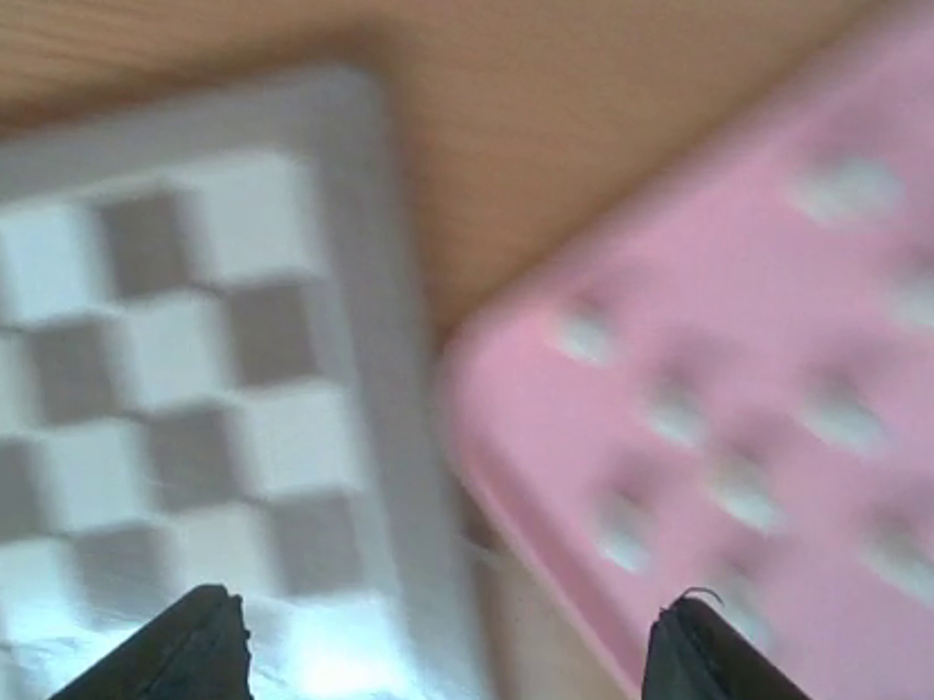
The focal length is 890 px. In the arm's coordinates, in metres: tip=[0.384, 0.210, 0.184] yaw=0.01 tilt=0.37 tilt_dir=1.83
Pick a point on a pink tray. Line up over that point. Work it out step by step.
Pink tray: at (885, 304)
Going straight down, the gripper lands at: (511, 395)
Gap right in the picture ≈ 0.106 m
Gap up in the picture ≈ 0.028 m
Picture right, in the arm's axes = (cos(yaw), sin(yaw)) = (cos(0.01), sin(0.01)) = (1.000, 0.010)
Picture up, in the arm's axes = (-sin(yaw), cos(yaw)) = (-0.010, 1.000)
Move = gap right * picture right + gap up * picture up = 0.106 * (1.000, 0.010) + 0.028 * (-0.010, 1.000) = (0.106, 0.029) m
New position = tip + move = (0.384, 0.210) + (0.106, 0.029) = (0.490, 0.239) m
Length of the move = sqrt(0.106^2 + 0.029^2) = 0.110 m
Lined up already (within 0.02 m)? 0.110 >= 0.02, so no
